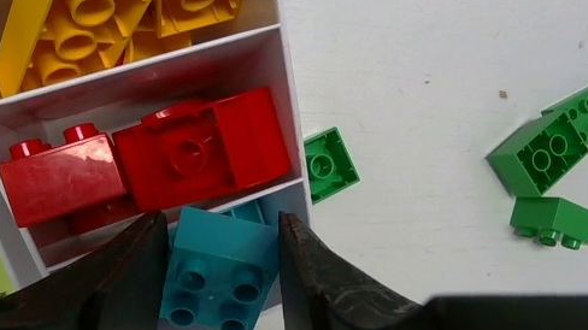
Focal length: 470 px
Would the cyan lego at 222,267 take up more of the picture if it were relocated to the green brick at 546,219's position?

No

If the green brick at 546,219 slid straight away from the gripper, which way would it move across this image, right or left?

Right

Suppose the green brick at 546,219 were placed in the cyan lego at 222,267's spot. Would it appear larger in the camera image than it does now?

Yes

A tool is carried from the green brick at 546,219 straight over to the cyan lego at 222,267. Does it head left or right in the picture?

Left

